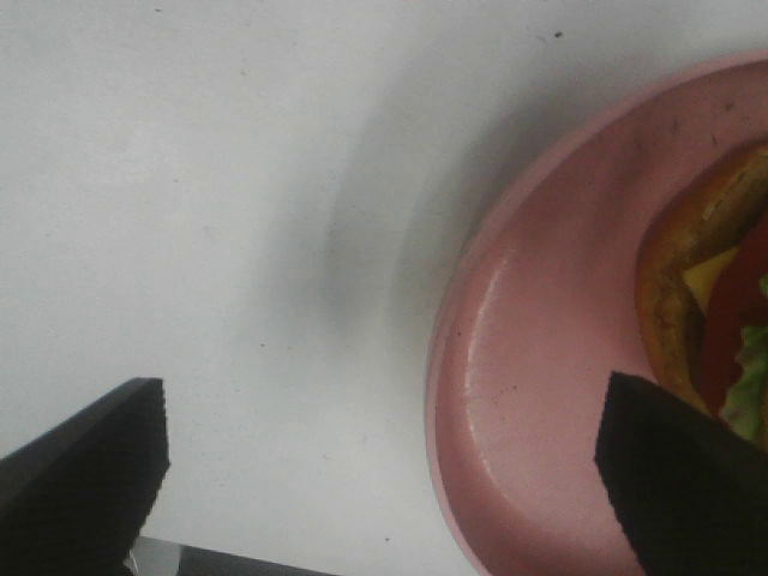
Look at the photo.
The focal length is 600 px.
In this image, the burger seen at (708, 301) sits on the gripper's right.
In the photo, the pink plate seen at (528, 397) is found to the right of the gripper.
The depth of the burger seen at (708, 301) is 6.4 inches.
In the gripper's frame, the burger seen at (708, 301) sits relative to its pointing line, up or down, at 0.2 inches up.
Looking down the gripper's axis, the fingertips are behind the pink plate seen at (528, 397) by 3.4 inches.
